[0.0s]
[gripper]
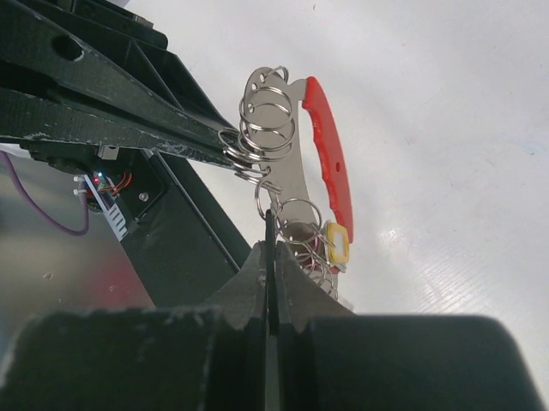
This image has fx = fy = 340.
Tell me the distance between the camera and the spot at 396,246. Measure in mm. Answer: ~371 millimetres
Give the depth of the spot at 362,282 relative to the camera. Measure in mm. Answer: ~378 millimetres
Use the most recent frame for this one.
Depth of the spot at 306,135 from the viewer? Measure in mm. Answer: ~424 millimetres
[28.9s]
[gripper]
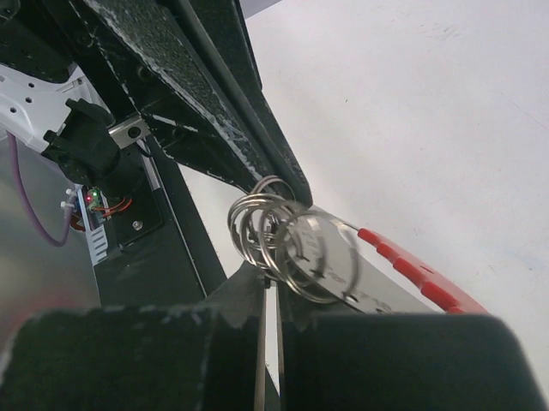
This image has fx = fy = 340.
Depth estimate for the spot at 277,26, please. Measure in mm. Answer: ~623 millimetres
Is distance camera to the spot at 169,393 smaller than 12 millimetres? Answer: No
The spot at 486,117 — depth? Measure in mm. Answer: ~446 millimetres
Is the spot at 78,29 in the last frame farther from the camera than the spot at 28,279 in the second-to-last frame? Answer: No
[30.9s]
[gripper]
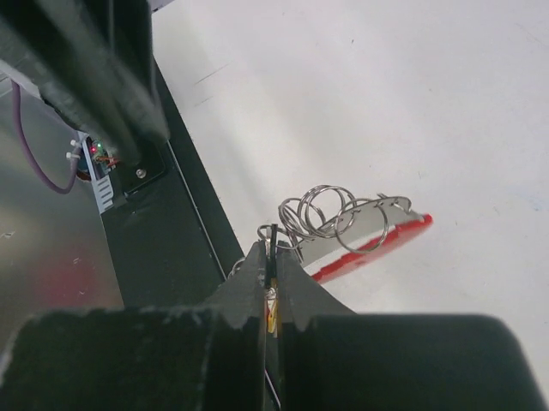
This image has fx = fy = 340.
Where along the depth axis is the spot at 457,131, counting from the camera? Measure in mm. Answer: ~393 millimetres
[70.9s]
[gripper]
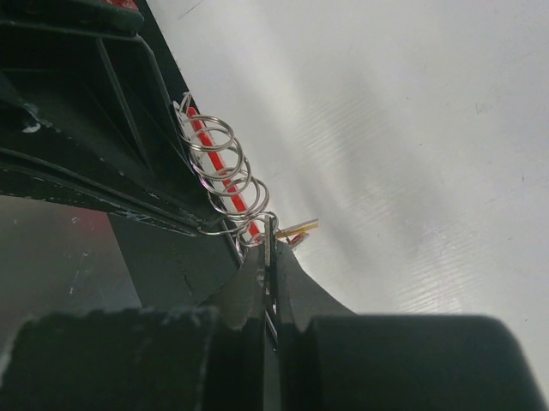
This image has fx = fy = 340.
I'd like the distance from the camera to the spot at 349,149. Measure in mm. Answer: ~313 millimetres
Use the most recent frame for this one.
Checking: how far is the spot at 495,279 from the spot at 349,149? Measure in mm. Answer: ~163 millimetres
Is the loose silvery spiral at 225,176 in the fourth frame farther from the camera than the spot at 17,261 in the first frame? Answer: No
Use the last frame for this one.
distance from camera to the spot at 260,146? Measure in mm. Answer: ~344 millimetres
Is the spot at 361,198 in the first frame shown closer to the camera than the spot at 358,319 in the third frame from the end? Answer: No
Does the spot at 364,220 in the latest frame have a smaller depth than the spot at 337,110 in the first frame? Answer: Yes
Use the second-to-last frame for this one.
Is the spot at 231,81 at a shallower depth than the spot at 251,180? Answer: No
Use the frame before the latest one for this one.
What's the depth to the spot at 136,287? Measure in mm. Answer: ~420 millimetres
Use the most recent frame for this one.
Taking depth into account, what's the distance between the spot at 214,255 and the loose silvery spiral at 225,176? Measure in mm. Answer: ~224 millimetres
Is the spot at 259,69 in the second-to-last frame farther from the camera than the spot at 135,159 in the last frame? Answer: Yes
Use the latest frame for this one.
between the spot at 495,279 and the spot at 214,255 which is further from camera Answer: The spot at 214,255
